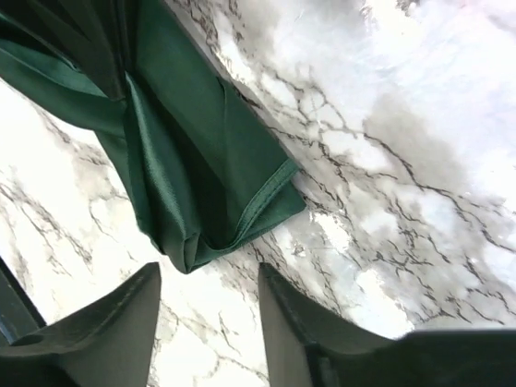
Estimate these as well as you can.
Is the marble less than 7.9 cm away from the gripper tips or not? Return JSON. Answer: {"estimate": false}
